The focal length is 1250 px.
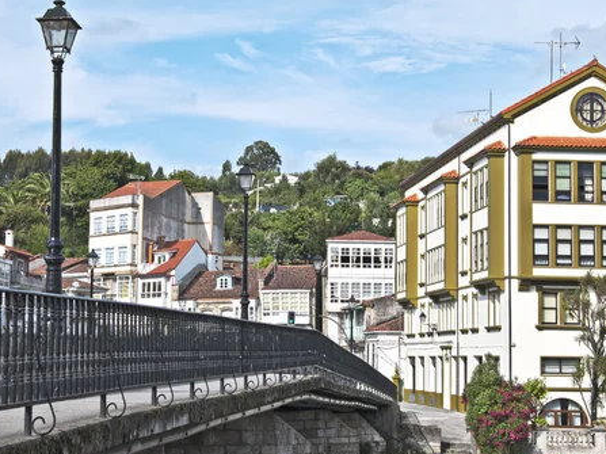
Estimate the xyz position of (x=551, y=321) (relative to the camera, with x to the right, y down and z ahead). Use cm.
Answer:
(1084, 415, 5454)

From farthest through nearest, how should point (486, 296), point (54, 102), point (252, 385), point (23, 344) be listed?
point (486, 296) > point (252, 385) > point (54, 102) > point (23, 344)

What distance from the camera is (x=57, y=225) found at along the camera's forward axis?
1565cm

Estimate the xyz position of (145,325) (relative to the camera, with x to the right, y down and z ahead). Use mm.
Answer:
(-1990, 1253, 15922)

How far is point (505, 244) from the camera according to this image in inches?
2175

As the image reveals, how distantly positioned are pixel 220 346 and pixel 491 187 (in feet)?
118

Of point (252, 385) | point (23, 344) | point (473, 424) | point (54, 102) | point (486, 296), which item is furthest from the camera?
point (486, 296)

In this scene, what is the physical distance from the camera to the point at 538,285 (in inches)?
2149

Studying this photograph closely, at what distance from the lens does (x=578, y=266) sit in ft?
178

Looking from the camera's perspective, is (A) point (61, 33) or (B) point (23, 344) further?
(A) point (61, 33)

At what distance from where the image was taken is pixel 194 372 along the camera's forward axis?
18.9 metres

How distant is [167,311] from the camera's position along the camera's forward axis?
17.4m

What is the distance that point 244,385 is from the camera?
21.9 meters

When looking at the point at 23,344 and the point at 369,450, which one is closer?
the point at 23,344

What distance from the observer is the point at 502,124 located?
5573 cm

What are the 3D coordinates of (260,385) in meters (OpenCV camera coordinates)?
(-0.80, 3.01, 23.80)

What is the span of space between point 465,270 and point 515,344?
8214 mm

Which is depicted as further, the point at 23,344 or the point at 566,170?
the point at 566,170

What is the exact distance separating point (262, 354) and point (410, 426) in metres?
27.2

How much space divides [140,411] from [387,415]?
3861 centimetres

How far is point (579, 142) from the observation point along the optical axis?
5431cm

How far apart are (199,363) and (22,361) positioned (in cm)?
862

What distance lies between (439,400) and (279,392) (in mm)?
43812
